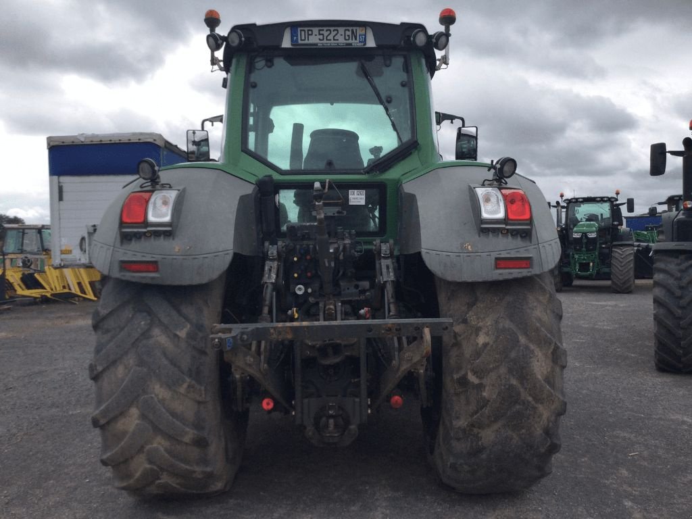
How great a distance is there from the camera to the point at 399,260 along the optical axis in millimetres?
3477

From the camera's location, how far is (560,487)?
10.6 feet

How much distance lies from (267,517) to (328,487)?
1.44 feet

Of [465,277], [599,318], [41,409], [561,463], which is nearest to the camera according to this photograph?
[465,277]

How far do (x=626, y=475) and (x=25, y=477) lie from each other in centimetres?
346

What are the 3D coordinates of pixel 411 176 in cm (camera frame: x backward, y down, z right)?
(-342, -47, 36)

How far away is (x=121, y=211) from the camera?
282 cm

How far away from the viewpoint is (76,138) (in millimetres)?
13094

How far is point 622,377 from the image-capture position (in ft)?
19.9

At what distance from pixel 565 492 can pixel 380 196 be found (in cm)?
188

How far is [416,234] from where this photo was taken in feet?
9.69

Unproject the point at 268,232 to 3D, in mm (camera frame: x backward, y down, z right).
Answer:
(-3418, -153, -433)

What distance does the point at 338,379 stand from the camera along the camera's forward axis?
9.81 ft

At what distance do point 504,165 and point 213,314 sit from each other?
5.04 ft

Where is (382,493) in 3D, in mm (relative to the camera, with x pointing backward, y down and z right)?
(-3158, 1210, 187)

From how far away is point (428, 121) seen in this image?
12.4ft

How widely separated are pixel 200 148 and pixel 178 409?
2.44 meters

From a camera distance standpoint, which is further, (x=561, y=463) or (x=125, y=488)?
(x=561, y=463)

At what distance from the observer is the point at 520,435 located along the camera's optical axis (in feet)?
9.04

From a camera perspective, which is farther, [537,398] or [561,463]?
[561,463]

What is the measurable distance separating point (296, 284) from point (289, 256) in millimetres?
154

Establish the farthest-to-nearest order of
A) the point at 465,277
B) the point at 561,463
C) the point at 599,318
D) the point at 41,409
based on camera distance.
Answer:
the point at 599,318 > the point at 41,409 > the point at 561,463 > the point at 465,277

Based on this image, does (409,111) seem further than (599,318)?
No
